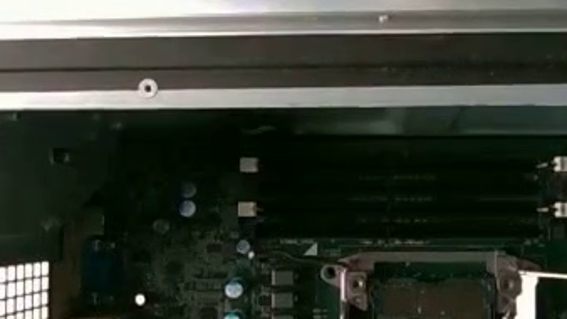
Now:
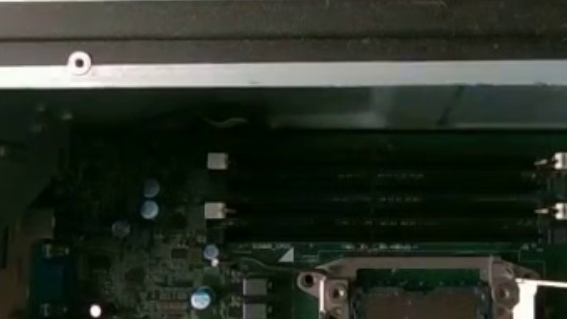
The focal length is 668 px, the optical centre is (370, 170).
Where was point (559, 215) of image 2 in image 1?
[558, 213]
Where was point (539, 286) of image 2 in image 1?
[540, 277]
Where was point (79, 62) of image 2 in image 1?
[148, 88]
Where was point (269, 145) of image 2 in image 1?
[294, 150]
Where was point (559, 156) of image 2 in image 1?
[558, 160]
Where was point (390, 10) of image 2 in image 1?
[404, 44]
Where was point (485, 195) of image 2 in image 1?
[491, 195]
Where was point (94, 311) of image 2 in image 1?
[139, 299]
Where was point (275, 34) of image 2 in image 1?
[310, 64]
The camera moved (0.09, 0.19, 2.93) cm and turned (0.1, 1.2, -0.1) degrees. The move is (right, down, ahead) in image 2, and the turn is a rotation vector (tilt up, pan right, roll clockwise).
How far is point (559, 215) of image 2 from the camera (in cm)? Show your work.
Same point in image 1: (558, 213)
Lens distortion: small
With the camera's turn undone = (558, 213) rotated by (-0.1, -1.2, 0.1) degrees = (543, 214)
Parallax in x = 543 - 559 = -16 px
Pixels from centre = 543 - 370 = 173 px
Depth = (focal length * move right - pixels from centre * move ahead) / parallax = (668 * 0.09 - 173 * 2.93) / (-16) = (60.12 - 506.89) / (-16) = -446.77 / (-16) = 27.9 cm
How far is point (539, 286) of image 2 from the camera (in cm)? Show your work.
Same point in image 1: (540, 277)
Lens distortion: small
With the camera's turn undone = (540, 277) rotated by (-0.1, -1.2, 0.1) degrees = (525, 278)
Parallax in x = 525 - 539 = -14 px
Pixels from centre = 525 - 370 = 155 px
Depth = (focal length * move right - pixels from centre * move ahead) / parallax = (668 * 0.09 - 155 * 2.93) / (-14) = (60.12 - 454.15) / (-14) = -394.03 / (-14) = 28.1 cm
